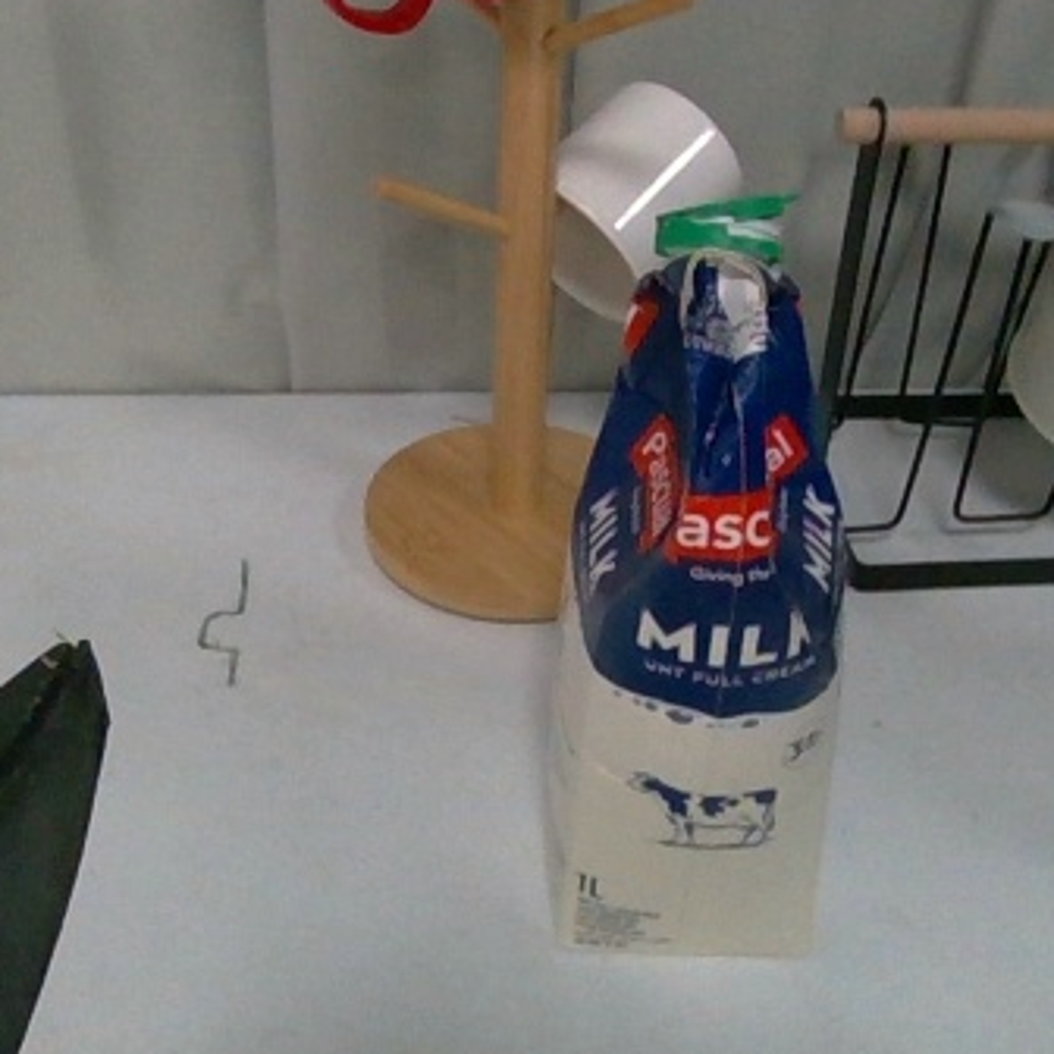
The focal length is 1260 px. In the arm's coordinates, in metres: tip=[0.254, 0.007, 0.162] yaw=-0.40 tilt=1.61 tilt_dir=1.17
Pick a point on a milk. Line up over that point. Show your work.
Milk: pixel (697, 625)
Spot straight below the gripper: below the image
Gap right in the image ≈ 0.044 m
Gap up in the image ≈ 0.143 m
Image right, in the arm's axes = (cos(yaw), sin(yaw)) = (cos(-0.40), sin(-0.40)) = (0.921, -0.389)
Image up, in the arm's axes = (-sin(yaw), cos(yaw)) = (0.389, 0.921)
Move = gap right · image right + gap up · image up = 0.044 · (0.921, -0.389) + 0.143 · (0.389, 0.921) = (0.096, 0.115) m
New position = tip + move = (0.254, 0.007) + (0.096, 0.115) = (0.350, 0.122) m
Distance to move = √(0.096² + 0.115²) = 0.150 m
Lined up already (within 0.02 m)? 0.150 ≥ 0.02, so no
